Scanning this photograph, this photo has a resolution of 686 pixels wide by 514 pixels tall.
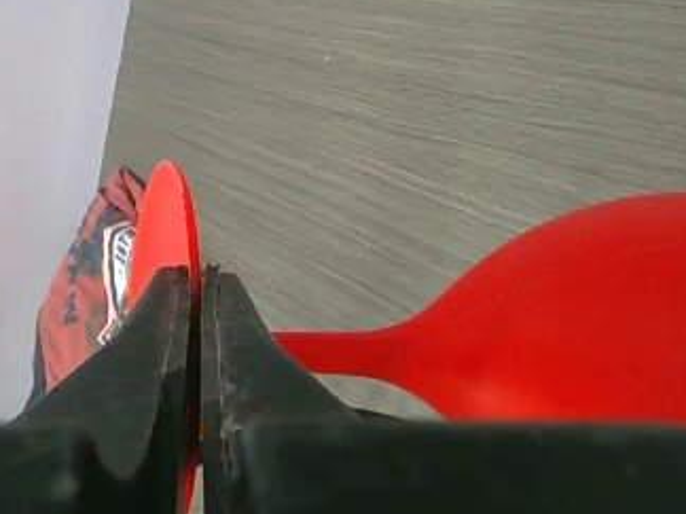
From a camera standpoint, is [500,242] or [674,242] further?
[500,242]

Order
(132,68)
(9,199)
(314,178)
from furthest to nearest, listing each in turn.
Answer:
1. (9,199)
2. (132,68)
3. (314,178)

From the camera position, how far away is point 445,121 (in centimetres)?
44.7

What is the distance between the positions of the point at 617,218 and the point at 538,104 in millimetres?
230

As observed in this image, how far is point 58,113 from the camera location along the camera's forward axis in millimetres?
750

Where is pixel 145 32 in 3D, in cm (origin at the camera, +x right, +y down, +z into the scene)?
(-16.7, -19.0, 67.8)

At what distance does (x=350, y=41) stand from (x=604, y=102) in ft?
0.560

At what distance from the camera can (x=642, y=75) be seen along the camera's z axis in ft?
1.217

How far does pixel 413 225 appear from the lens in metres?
0.465

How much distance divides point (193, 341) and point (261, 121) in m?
0.465

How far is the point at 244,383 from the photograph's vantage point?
91 millimetres

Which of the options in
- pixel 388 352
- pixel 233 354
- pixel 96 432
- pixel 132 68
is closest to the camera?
pixel 96 432

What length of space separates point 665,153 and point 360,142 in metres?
0.178

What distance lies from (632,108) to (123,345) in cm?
32.0

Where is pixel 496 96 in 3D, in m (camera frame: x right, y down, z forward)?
(0.075, -0.080, 0.425)

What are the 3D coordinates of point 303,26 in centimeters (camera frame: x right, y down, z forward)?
(-2.5, -14.8, 52.8)

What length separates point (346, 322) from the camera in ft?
1.652

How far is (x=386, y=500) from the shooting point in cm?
3.4

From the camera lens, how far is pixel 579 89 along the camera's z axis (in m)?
0.392

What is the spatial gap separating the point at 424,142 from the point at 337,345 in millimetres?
301

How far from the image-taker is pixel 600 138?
385mm

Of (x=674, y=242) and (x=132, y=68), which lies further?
(x=132, y=68)

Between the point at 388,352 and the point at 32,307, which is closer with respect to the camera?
the point at 388,352
